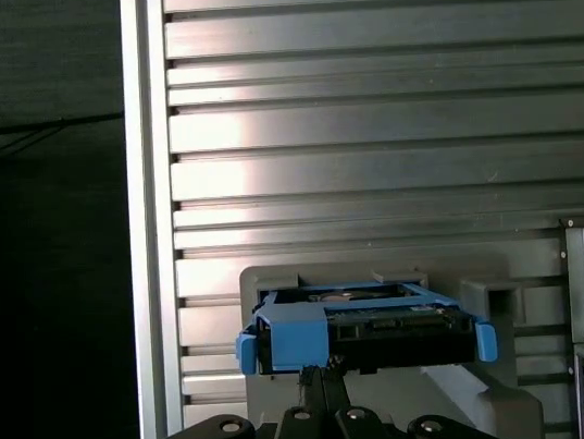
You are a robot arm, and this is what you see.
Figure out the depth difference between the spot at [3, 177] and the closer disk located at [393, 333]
95.2 centimetres
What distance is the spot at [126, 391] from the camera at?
113.8 centimetres
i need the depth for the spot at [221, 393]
35.0 centimetres
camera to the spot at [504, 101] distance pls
35.1 centimetres
